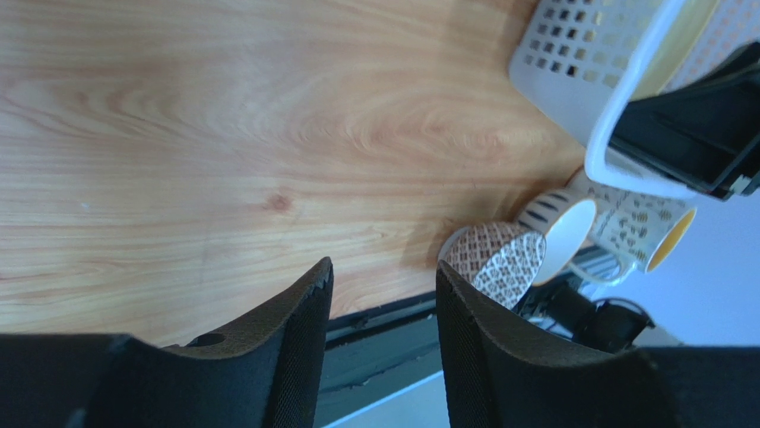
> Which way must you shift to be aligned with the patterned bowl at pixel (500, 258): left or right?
right
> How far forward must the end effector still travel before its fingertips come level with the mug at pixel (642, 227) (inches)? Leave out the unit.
6.7
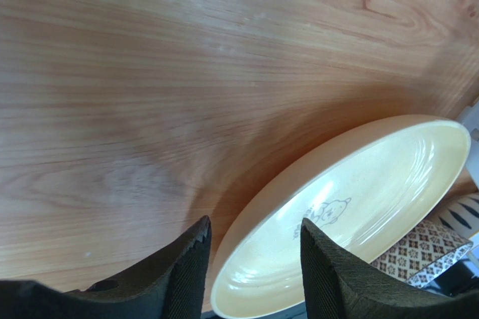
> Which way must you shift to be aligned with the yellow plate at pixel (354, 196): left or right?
right
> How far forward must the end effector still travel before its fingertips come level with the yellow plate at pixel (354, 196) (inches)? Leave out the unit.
2.2
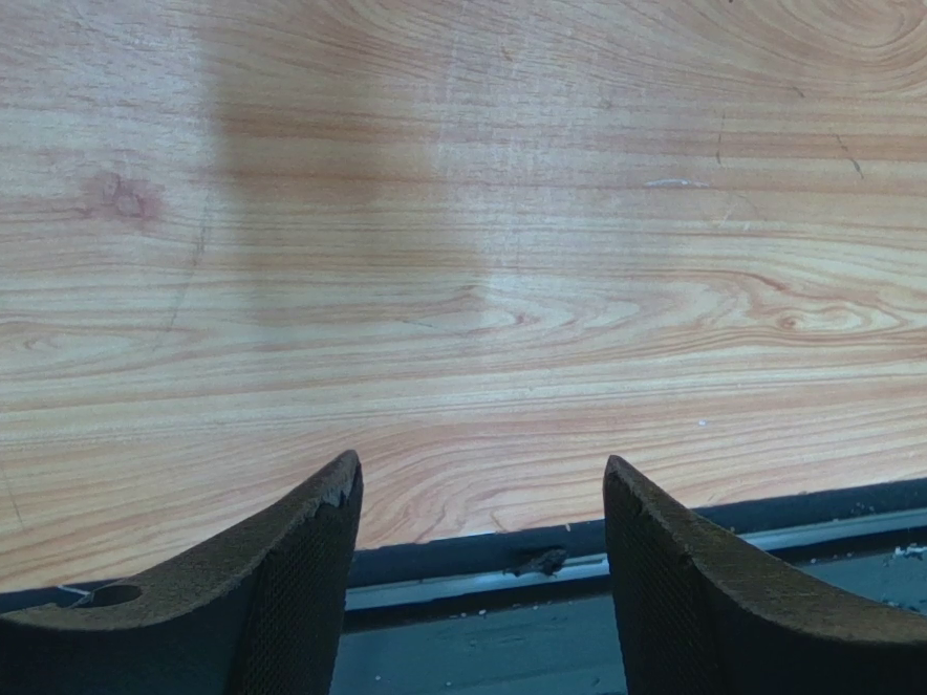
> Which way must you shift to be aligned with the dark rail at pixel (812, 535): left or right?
right
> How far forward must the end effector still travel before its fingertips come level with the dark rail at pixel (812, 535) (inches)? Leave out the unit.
2.0
